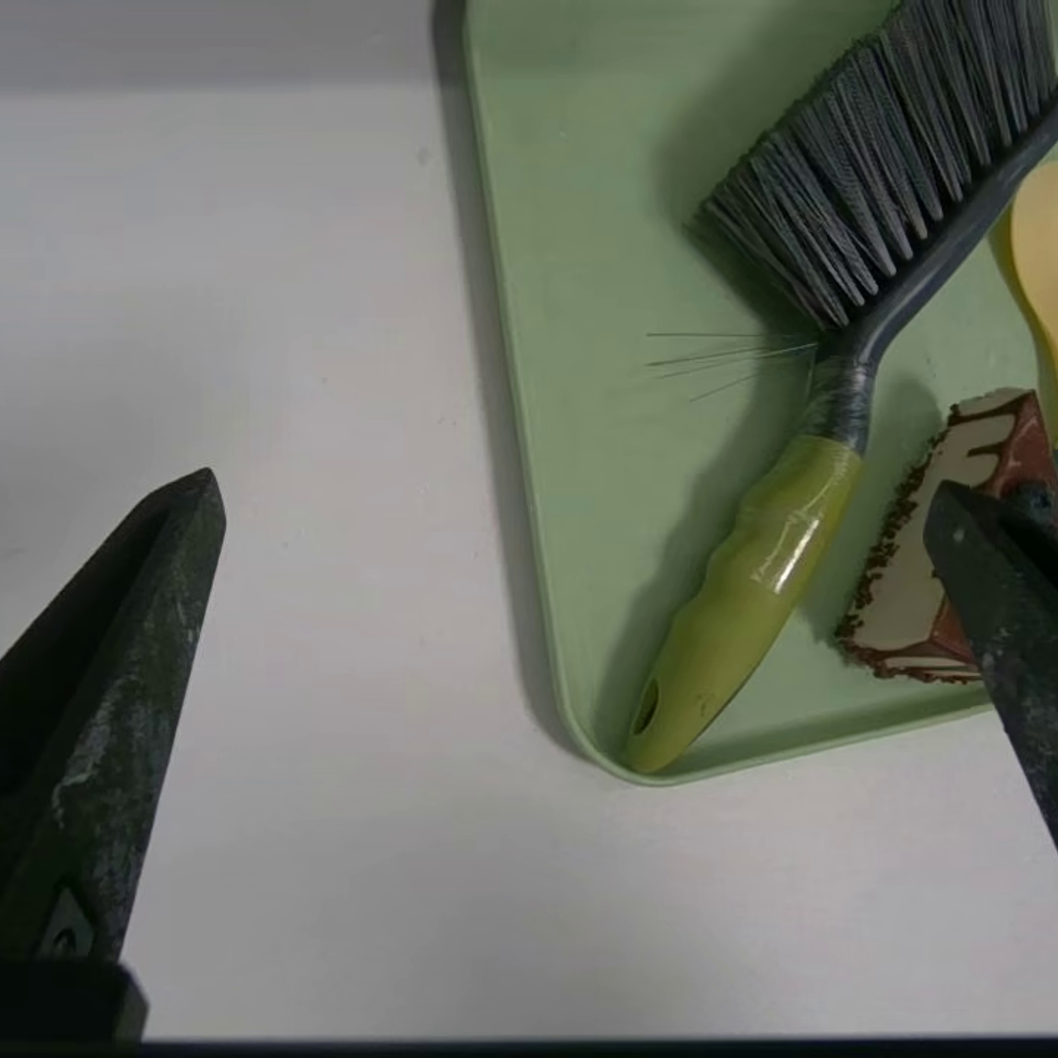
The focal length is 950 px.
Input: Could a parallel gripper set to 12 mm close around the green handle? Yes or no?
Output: no
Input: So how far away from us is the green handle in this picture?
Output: 279 mm
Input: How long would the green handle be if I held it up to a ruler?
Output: 115 mm
